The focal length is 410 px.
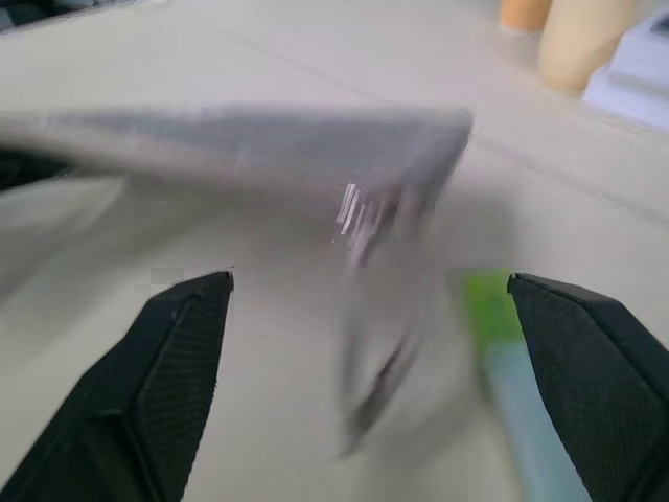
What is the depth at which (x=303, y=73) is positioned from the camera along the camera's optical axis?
350 millimetres

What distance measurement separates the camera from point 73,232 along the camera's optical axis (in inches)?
8.52

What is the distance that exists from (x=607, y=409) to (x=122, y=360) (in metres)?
0.076

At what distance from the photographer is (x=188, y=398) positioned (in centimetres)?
7.1

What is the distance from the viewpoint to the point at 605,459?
2.57 inches

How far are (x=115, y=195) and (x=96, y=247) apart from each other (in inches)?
1.53

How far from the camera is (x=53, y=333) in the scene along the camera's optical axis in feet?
0.564

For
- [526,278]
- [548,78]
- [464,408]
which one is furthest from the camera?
[548,78]

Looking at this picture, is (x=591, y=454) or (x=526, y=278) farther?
(x=526, y=278)

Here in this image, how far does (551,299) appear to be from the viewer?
0.083m

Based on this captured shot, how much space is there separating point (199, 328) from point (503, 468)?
106 mm

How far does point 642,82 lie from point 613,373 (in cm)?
28.8

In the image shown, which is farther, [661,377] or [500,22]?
[500,22]

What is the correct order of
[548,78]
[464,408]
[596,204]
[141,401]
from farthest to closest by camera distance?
[548,78] → [596,204] → [464,408] → [141,401]

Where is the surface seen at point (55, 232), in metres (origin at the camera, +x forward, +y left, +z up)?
(0.217, 0.145, 0.010)

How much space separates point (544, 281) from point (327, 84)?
0.285m

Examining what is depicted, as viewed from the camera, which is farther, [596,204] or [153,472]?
[596,204]

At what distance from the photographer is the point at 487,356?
0.150 metres

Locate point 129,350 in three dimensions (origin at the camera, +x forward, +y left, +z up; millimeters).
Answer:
(63, 31, -15)

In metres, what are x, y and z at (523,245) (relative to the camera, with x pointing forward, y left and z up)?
(0.195, -0.092, 0.003)

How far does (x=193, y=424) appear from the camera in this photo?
7.3 centimetres

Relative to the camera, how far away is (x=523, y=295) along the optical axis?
0.095m
